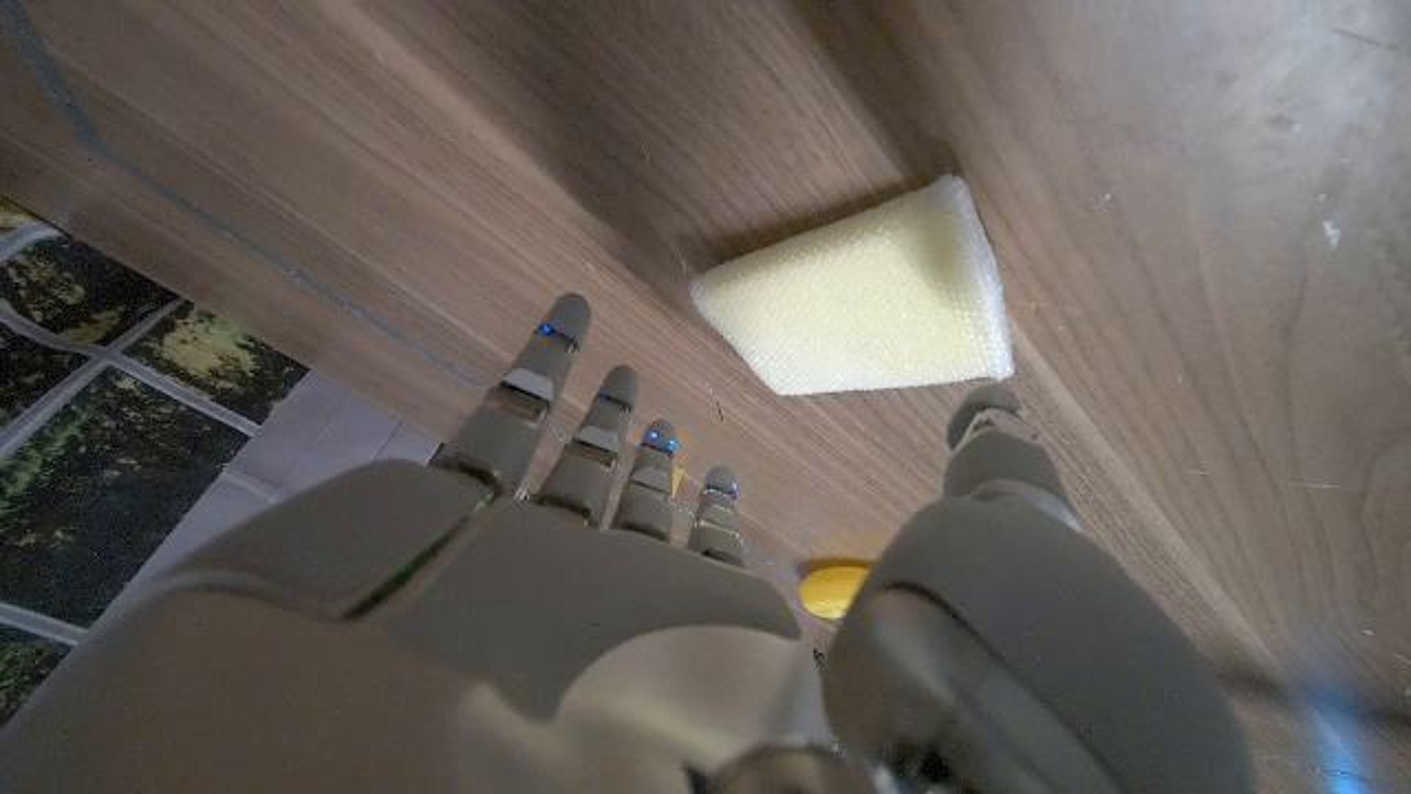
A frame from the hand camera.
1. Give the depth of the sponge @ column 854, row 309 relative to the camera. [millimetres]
173 millimetres
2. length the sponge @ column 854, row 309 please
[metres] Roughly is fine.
0.10 metres
